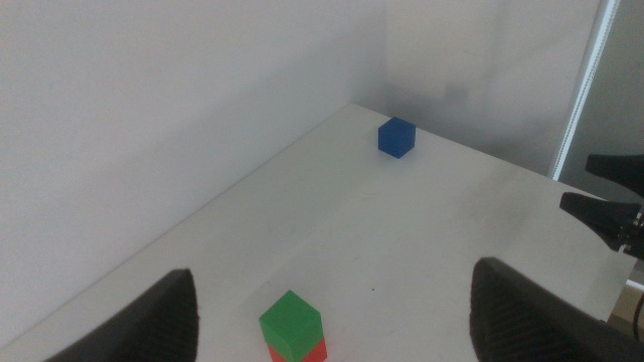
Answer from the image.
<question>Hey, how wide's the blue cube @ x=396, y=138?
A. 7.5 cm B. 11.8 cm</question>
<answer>A</answer>
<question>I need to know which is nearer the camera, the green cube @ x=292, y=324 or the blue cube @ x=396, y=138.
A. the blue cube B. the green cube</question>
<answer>B</answer>
